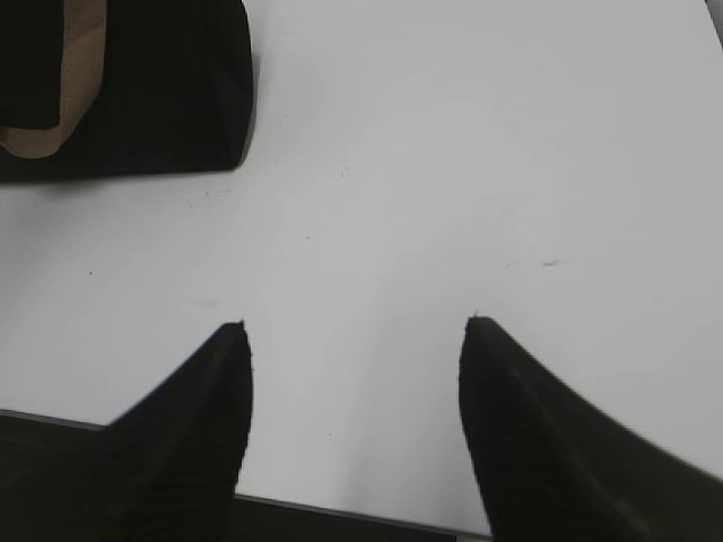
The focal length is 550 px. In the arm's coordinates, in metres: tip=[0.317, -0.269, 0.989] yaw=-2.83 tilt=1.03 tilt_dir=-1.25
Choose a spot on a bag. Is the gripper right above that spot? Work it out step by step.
Bag: at (147, 90)
Where the gripper would land: (359, 531)
Offset right in the image ≈ -0.145 m
Offset up in the image ≈ 0.270 m
Image right, in the arm's axes = (cos(yaw), sin(yaw)) = (cos(-2.83), sin(-2.83)) = (-0.952, -0.307)
Image up, in the arm's axes = (-sin(yaw), cos(yaw)) = (0.307, -0.952)
Move = offset right × image right + offset up × image up = -0.145 × (-0.952, -0.307) + 0.270 × (0.307, -0.952) = (0.221, -0.213) m
New position = tip + move = (0.317, -0.269) + (0.221, -0.213) = (0.538, -0.482) m
Length of the move = √(0.221² + (-0.213)²) = 0.307 m
Lined up (within 0.02 m)? 0.307 ≥ 0.02, so no
